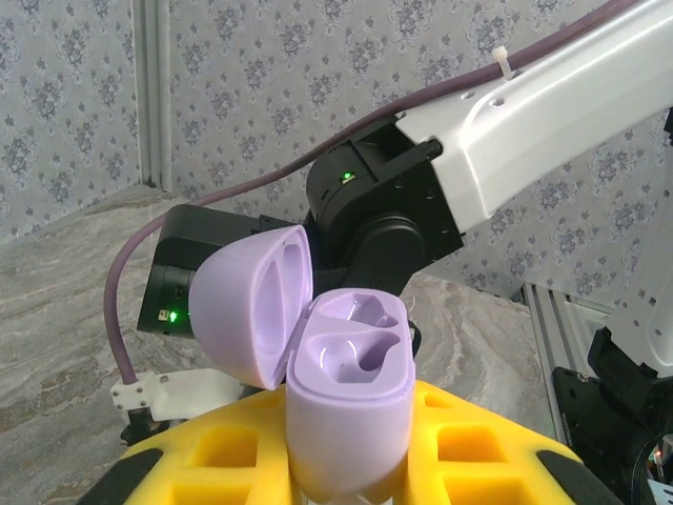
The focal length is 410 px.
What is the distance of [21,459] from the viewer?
0.323m

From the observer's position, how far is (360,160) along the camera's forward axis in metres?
0.218

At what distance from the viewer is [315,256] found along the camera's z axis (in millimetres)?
224

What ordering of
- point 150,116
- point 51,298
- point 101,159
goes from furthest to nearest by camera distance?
1. point 150,116
2. point 101,159
3. point 51,298

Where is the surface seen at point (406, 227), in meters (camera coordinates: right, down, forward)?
(0.030, -0.012, 0.190)

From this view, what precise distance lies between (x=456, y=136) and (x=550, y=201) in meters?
0.542

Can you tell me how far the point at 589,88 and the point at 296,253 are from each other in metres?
0.184

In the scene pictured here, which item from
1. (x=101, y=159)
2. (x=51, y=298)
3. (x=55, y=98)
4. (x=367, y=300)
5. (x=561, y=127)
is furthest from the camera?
(x=101, y=159)

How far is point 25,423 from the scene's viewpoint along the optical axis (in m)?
0.347

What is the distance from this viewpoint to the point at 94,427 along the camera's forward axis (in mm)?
354

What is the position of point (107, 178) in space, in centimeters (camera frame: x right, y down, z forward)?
(-41.0, -13.1, 71.7)

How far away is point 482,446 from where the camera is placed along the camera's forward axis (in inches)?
2.65

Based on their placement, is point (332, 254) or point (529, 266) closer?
point (332, 254)

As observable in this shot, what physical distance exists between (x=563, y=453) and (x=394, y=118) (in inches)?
8.03

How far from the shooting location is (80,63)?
23.62 inches

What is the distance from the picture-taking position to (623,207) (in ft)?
2.071

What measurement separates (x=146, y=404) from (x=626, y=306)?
388 mm

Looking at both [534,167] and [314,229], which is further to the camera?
[314,229]

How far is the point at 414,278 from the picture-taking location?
0.665 meters

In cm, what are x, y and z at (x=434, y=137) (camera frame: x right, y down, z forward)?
(4.5, -5.6, 19.8)

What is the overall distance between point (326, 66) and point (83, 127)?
39.3cm

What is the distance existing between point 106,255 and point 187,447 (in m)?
0.585

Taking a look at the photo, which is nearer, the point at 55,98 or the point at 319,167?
the point at 319,167
